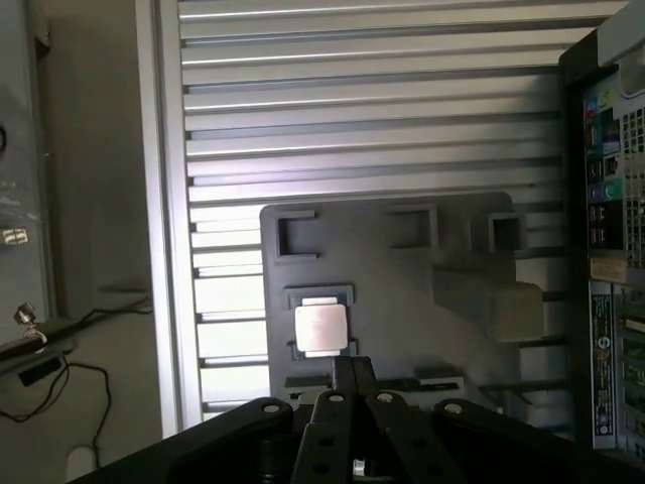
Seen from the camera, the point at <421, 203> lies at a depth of three hundred thirty-seven millimetres.
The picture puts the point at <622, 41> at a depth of two hundred sixty-one millimetres.
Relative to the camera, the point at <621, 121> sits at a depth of two hundred eighty-two millimetres.
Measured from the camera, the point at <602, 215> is three hundred six millimetres away.
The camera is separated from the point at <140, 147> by one thousand one hundred thirty-nine millimetres.
